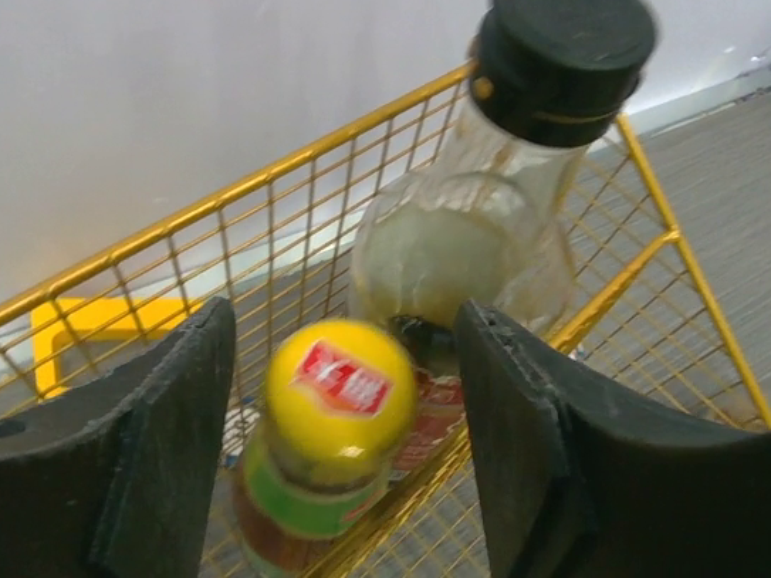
Q1. With a gradient filter shading the lower part of the frame, which of the bottle at pixel (462, 240) or the black cap at pixel (565, 39) receives heavier shading?
A1. The bottle.

Q2. If the picture were mirrored top-to-bottom, would the bottle at pixel (462, 240) then sit nearer the top edge than the black cap at pixel (565, 39)?
A2. Yes.

